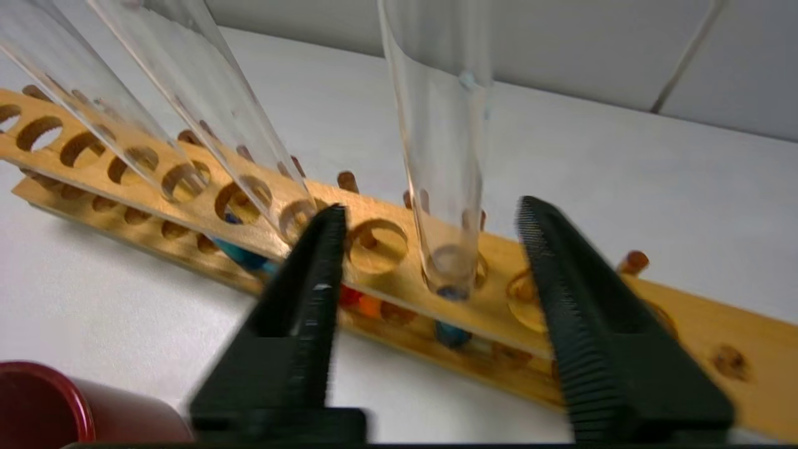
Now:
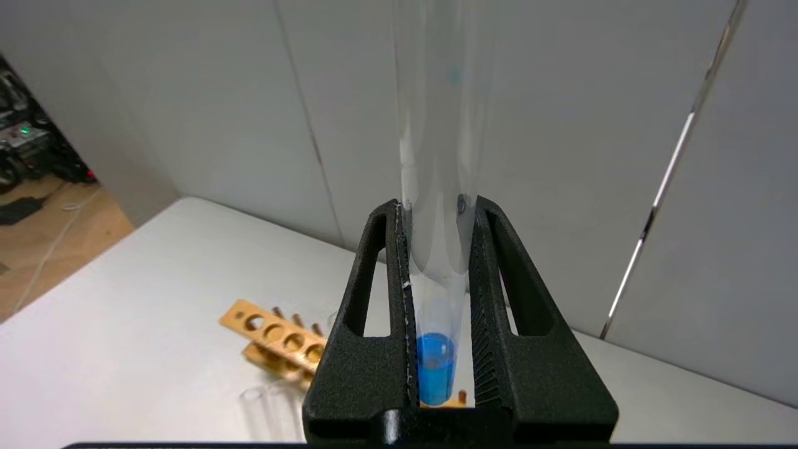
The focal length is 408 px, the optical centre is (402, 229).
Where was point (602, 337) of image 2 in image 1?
[656, 110]
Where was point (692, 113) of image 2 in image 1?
out of view
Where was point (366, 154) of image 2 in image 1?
out of view
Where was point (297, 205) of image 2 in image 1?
out of view
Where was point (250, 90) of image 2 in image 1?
out of view
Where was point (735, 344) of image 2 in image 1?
out of view
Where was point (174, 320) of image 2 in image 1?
out of view
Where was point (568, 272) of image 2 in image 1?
out of view
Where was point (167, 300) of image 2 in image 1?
out of view
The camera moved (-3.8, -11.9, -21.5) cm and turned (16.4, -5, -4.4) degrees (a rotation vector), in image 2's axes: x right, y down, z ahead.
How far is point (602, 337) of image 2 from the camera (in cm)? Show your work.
Match in image 1: (656, 110)
Lens distortion: small
Corrected for the turn = (656, 110) rotated by (-16.4, 5, 4.4) degrees = (702, 248)
Shift in x = 702 - 602 = 100 px
Pixels from centre = 702 - 402 = 300 px
Depth = (focal length × move right - pixels from centre × move ahead) / shift = (408 × (-3.8) - 300 × (-21.5)) / 100 = (-1550.4 - (-6450)) / 100 = 4899.6 / 100 = 49.0 cm
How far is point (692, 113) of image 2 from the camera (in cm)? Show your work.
Match in image 1: out of view, so can't triangulate
Estimated depth ≈ 29.4 cm
